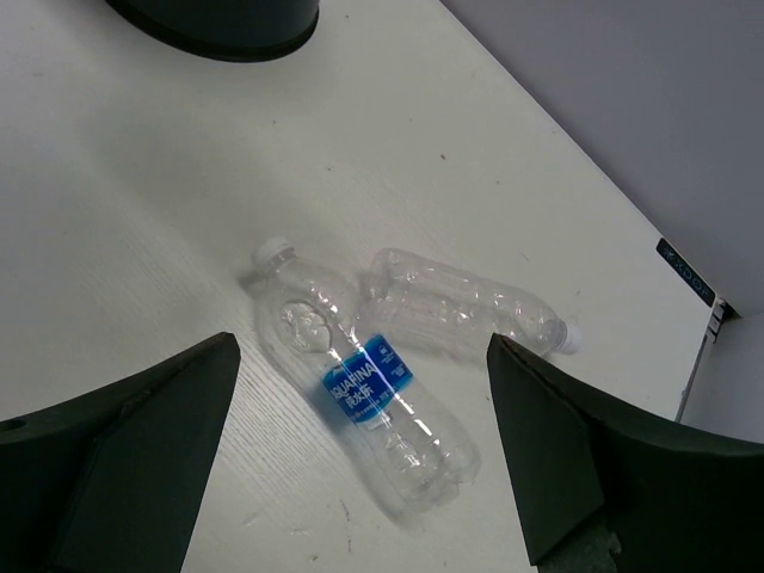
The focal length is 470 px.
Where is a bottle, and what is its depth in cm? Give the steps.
Pixel: (314, 337)
Edges: (253, 260), (463, 483)
Apparent span = √((463 − 253)² + (483 − 260)²) = 306 px
True span ≈ 23.5 cm
Distance from the camera = focal length × true span ÷ apparent span = 470 × 23.5 ÷ 306 = 36.1 cm
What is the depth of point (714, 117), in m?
0.535
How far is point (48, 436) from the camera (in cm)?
6.7
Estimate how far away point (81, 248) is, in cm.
33.3
